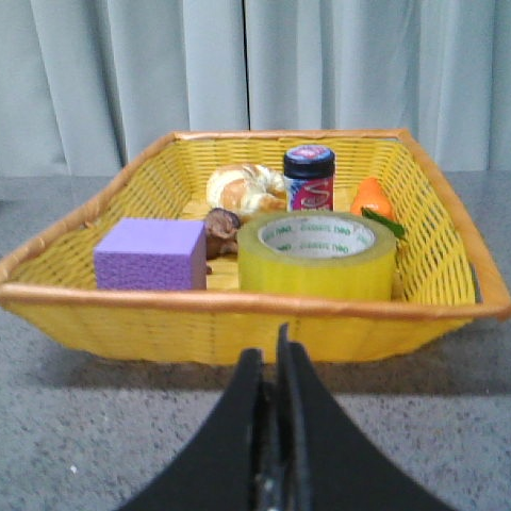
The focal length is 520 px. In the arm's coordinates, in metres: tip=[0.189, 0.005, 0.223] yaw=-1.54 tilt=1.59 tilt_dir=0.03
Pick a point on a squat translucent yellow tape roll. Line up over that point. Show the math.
Squat translucent yellow tape roll: pixel (306, 238)
Going straight down, the gripper lands: below the picture
Offset right in the picture: about 0.023 m
Offset up in the picture: about 0.288 m
Picture right, in the arm's axes = (cos(yaw), sin(yaw)) = (cos(-1.54), sin(-1.54)) = (0.031, -1.000)
Picture up, in the arm's axes = (-sin(yaw), cos(yaw)) = (1.000, 0.031)
Move = offset right * picture right + offset up * picture up = 0.023 * (0.031, -1.000) + 0.288 * (1.000, 0.031) = (0.289, -0.014) m
New position = tip + move = (0.189, 0.005) + (0.289, -0.014) = (0.478, -0.009) m
Distance to move = sqrt(0.289^2 + (-0.014)^2) = 0.289 m
Lined up before moving (within 0.02 m)? 0.289 >= 0.02, so no
